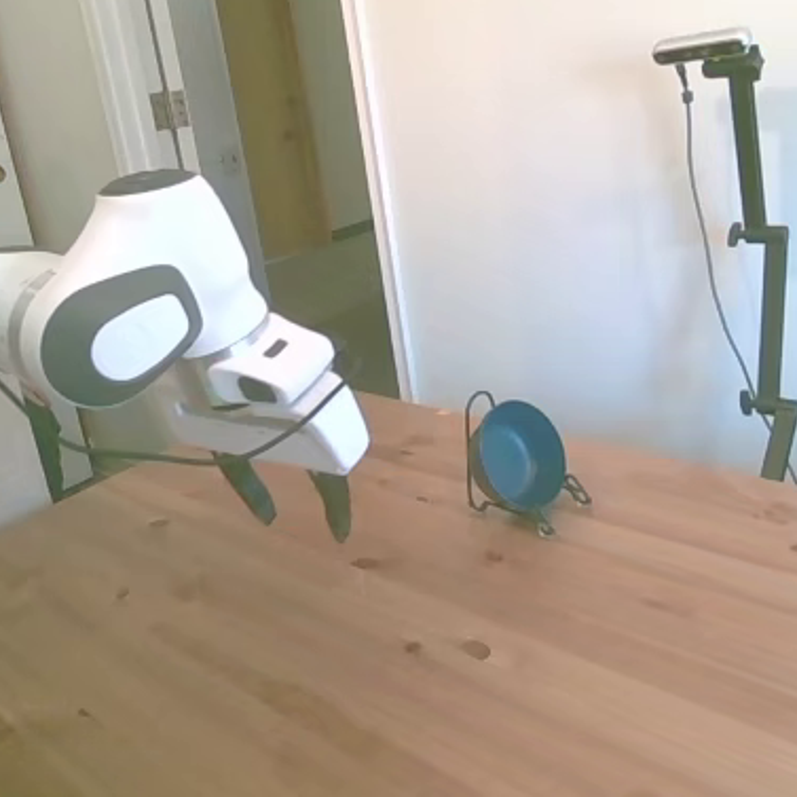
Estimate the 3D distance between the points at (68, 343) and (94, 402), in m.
0.048
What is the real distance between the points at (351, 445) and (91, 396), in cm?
19.8
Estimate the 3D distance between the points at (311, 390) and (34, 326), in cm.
19.8
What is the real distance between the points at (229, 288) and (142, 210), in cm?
8.5
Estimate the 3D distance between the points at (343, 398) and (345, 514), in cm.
13.8
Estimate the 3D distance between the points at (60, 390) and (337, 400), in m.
0.197
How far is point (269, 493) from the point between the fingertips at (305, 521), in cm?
4.5
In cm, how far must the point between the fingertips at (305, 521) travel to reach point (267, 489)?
4.7
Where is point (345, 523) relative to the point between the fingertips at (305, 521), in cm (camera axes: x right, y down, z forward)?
4.0, -0.6, -2.9
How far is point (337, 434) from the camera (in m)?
0.635
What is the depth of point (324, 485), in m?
0.687
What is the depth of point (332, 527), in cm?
71.7
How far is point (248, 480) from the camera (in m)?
0.750
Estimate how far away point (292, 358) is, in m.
0.626
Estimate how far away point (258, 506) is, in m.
0.762
